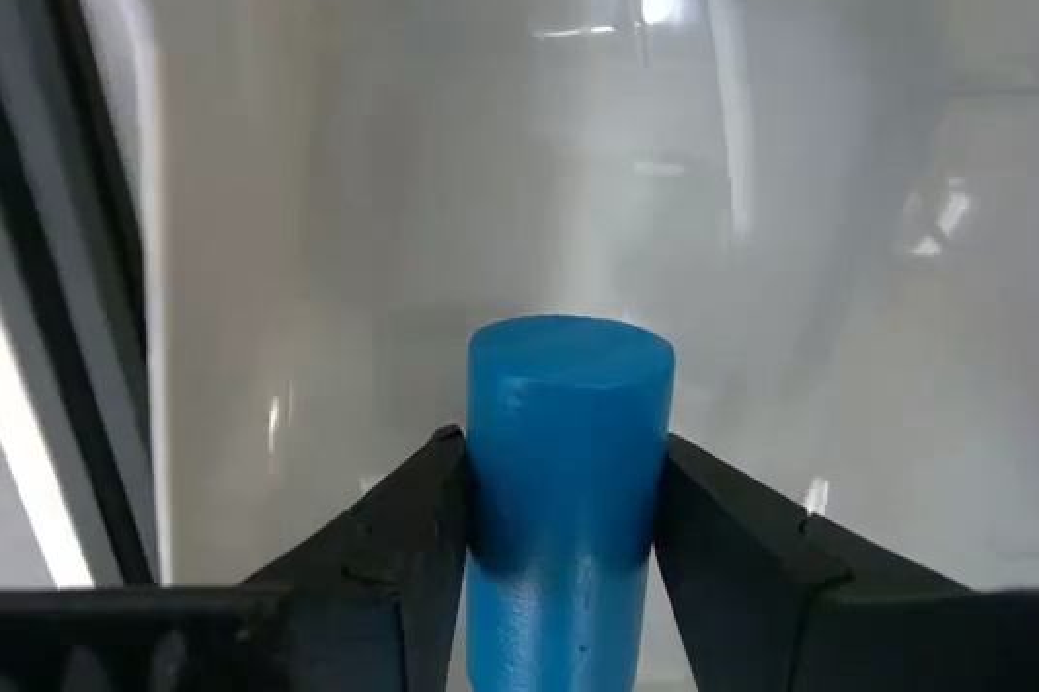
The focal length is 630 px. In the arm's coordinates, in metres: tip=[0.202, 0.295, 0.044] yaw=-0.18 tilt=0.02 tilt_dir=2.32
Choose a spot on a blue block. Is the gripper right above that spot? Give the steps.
Blue block: at (568, 429)
Where the gripper would land: (560, 456)
Error right in the picture ~ -0.001 m
Error up in the picture ~ 0.015 m
Picture right, in the arm's axes = (cos(yaw), sin(yaw)) = (cos(-0.18), sin(-0.18)) = (0.984, -0.179)
Picture up, in the arm's axes = (-sin(yaw), cos(yaw)) = (0.179, 0.984)
Move = error right * picture right + error up * picture up = -0.001 * (0.984, -0.179) + 0.015 * (0.179, 0.984) = (0.002, 0.015) m
Goal = tip + move = (0.202, 0.295) + (0.002, 0.015) = (0.204, 0.310) m
Length of the move = sqrt(0.002**2 + 0.015**2) = 0.015 m
Lined up (within 0.02 m)? 0.015 < 0.02, so yes
